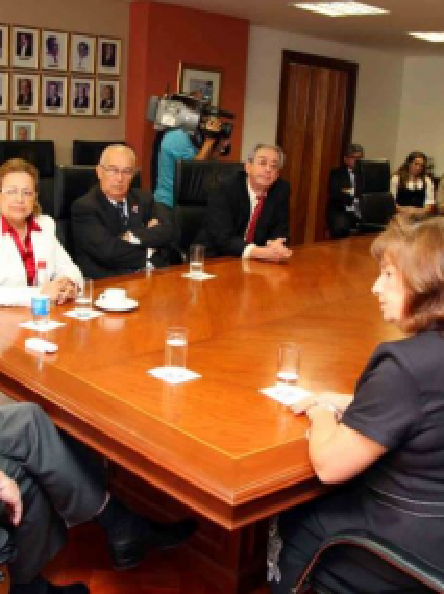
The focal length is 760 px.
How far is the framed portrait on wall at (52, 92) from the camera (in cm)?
567.2
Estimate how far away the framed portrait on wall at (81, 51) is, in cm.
579.1
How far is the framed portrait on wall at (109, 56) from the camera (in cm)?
597.3
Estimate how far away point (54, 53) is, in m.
5.578
